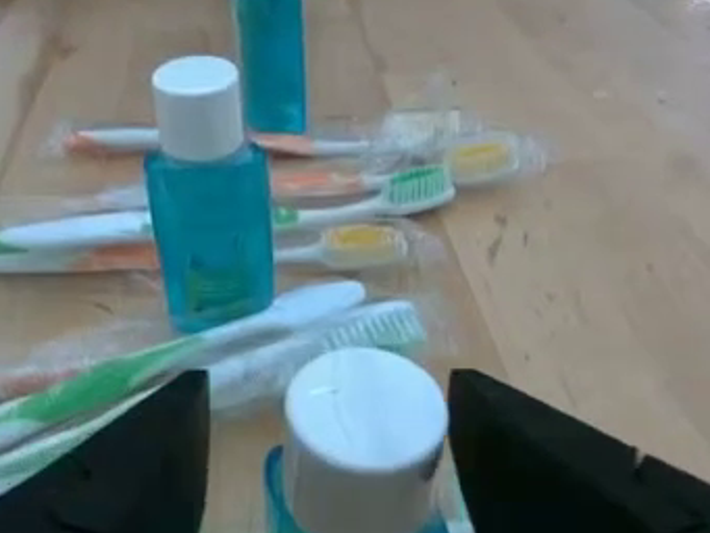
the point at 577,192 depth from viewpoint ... 29 cm
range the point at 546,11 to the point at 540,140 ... 17 cm
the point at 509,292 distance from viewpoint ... 24 cm
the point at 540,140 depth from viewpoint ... 33 cm
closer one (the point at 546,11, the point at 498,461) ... the point at 498,461
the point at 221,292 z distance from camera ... 20 cm
